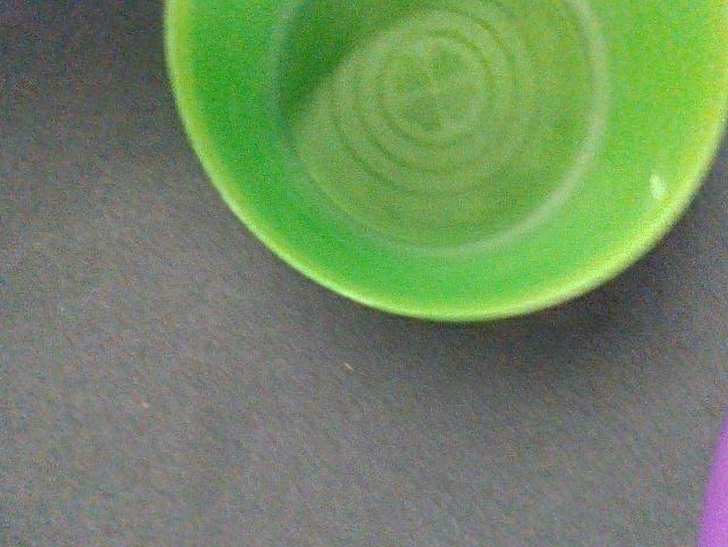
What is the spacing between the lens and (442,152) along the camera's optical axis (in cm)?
19.5

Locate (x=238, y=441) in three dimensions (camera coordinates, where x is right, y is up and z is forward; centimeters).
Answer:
(-3.6, -4.9, 20.3)

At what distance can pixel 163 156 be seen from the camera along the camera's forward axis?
8.07 inches

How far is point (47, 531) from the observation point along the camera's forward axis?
0.20 meters

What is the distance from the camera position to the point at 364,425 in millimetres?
201

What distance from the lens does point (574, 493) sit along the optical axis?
0.652 ft

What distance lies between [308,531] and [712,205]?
0.483 ft

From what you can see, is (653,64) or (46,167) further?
(46,167)

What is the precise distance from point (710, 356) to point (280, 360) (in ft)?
0.40

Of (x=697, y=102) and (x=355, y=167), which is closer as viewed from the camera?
(x=697, y=102)

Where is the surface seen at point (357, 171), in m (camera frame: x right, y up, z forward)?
(-0.002, 0.028, 0.194)

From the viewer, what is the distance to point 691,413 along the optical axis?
19.8cm

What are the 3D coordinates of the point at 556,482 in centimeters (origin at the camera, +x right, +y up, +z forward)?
(5.4, -5.9, 19.9)

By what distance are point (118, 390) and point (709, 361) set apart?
16.8 centimetres

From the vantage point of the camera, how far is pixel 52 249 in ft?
0.67

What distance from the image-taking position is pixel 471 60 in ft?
0.65

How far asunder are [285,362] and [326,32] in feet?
0.31

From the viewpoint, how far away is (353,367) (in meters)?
0.20

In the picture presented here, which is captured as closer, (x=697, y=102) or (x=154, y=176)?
(x=697, y=102)

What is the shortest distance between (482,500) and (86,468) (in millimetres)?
114

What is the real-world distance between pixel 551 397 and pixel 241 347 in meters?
0.09
